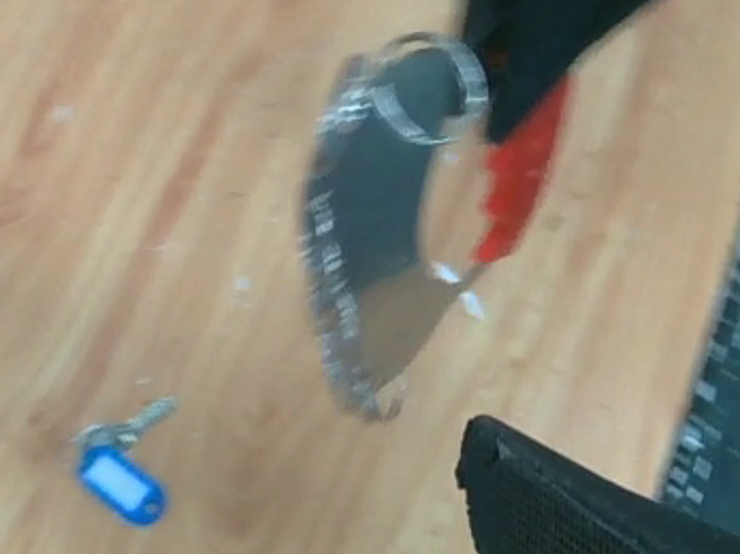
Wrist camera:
Operator: nearer the camera? the surface at (640, 301) or the surface at (446, 43)
[A] the surface at (640, 301)
[B] the surface at (446, 43)
Robot: B
Operator: For this image, determine the depth of the surface at (587, 410).
[A] 33 inches
[B] 113 inches
[C] 17 inches
[D] 61 inches
Robot: C
Operator: Quick one: depth of the surface at (412, 429)?
[A] 59 inches
[B] 9 inches
[C] 32 inches
[D] 17 inches
Robot: D
